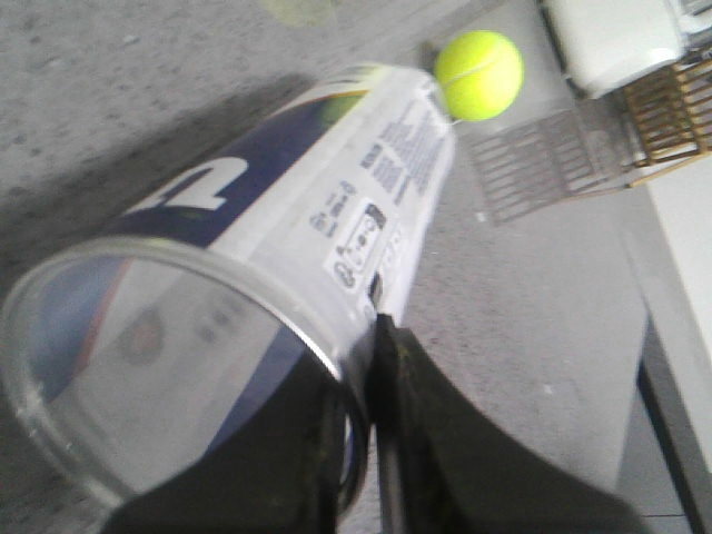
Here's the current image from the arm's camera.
1. distance camera the spot at (236, 379)
Roughly 153 millimetres.
2. Which is farther out, the spot at (454, 304) or the spot at (264, 187)?
The spot at (454, 304).
3. From where this photo was taken, how far away is the spot at (224, 210)?
Roughly 112 millimetres.
4. The spot at (454, 304) is how far from the spot at (224, 210)?
Roughly 248 millimetres.
5. What depth does the camera see the spot at (323, 304) at?
Roughly 106 millimetres.
